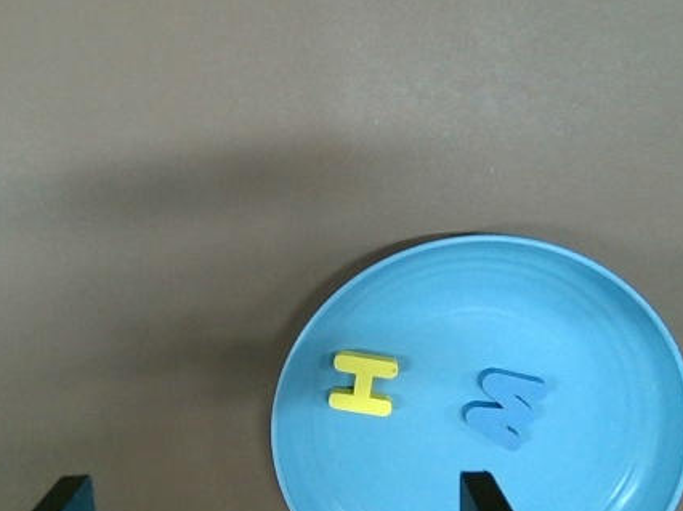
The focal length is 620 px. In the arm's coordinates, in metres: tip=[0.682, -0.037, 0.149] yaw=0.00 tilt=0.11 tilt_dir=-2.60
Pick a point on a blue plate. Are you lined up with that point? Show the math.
Blue plate: at (542, 377)
Where the gripper would land: (319, 335)
Offset right in the picture: about 0.108 m
Offset up in the picture: about -0.026 m
Picture right, in the arm's axes = (cos(yaw), sin(yaw)) = (cos(0.00), sin(0.00)) = (1.000, 0.000)
Picture up, in the arm's axes = (-sin(yaw), cos(yaw)) = (0.000, 1.000)
Move = offset right * picture right + offset up * picture up = 0.108 * (1.000, 0.000) + (-0.026) * (0.000, 1.000) = (0.108, -0.026) m
New position = tip + move = (0.682, -0.037) + (0.108, -0.026) = (0.790, -0.063) m
Length of the move = sqrt(0.108^2 + (-0.026)^2) = 0.111 m
Lined up (within 0.02 m)? 0.111 >= 0.02, so no
